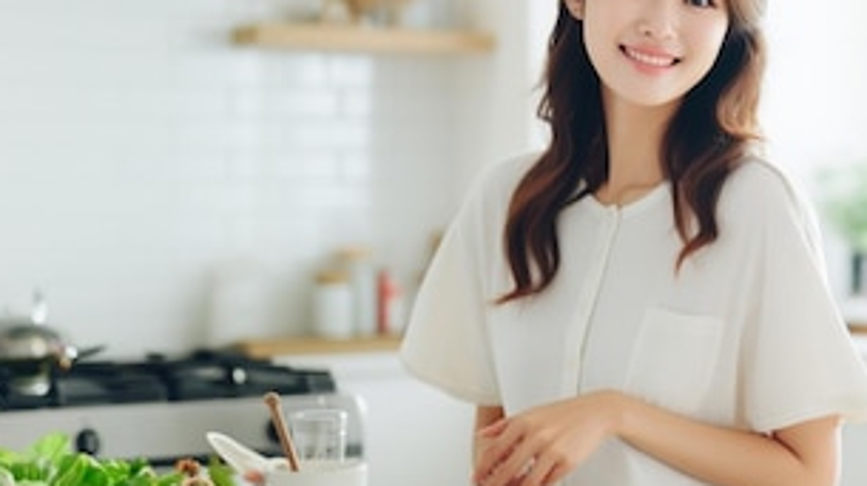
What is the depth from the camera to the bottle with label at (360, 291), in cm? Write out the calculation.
Opposite edges: (353, 246), (373, 335)
Actual size across the line of sight ≈ 23.2 cm
Size in pixels = √((373 - 353)² + (335 - 246)²) = 91 px
Focal length ≈ 2170 px
Distance = focal length · actual size / size in pixels = 2170 · 23.2 / 91 = 553.2 cm
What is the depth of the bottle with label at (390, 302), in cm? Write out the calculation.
Opposite edges: (388, 269), (388, 335)
Actual size across the line of sight ≈ 16.9 cm
Size in pixels = 335 - 269 = 66 px
Distance = focal length · actual size / size in pixels = 2170 · 16.9 / 66 = 555.7 cm
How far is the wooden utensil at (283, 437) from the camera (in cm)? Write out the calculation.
Opposite edges: (269, 392), (297, 471)
Actual size across the line of sight ≈ 9.2 cm
Size in pixels = √((297 - 269)² + (471 - 392)²) = 84 px
Distance = focal length · actual size / size in pixels = 2170 · 9.2 / 84 = 237.7 cm
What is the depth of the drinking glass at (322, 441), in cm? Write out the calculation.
Opposite edges: (303, 409), (303, 469)
Actual size across the line of sight ≈ 6.6 cm
Size in pixels = 469 - 409 = 60 px
Distance = focal length · actual size / size in pixels = 2170 · 6.6 / 60 = 238.7 cm
